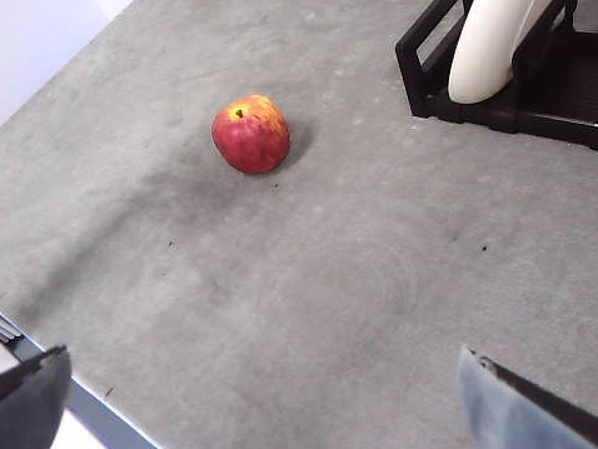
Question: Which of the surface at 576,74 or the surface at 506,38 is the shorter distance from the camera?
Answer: the surface at 506,38

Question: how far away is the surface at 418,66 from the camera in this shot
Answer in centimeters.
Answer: 51.2cm

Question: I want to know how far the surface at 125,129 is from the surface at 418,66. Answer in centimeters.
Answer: 39.2cm

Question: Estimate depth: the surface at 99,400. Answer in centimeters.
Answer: 47.5cm

